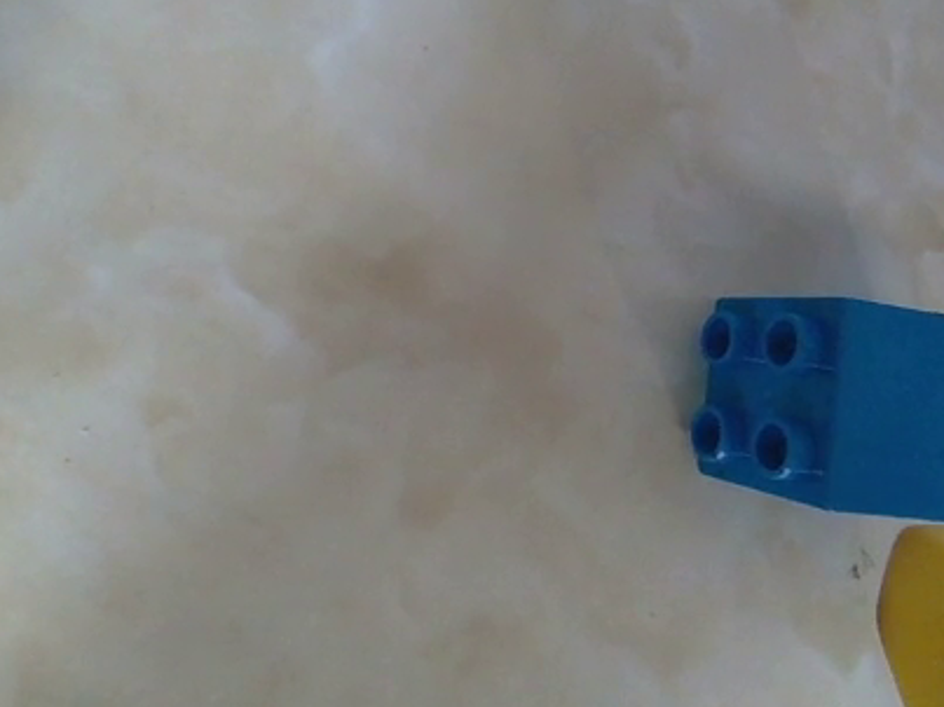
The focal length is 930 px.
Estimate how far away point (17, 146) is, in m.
0.132
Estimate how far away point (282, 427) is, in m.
0.141
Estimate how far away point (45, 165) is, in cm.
13.3
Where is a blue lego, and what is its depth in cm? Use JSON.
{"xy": [856, 406], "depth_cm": 13.6}
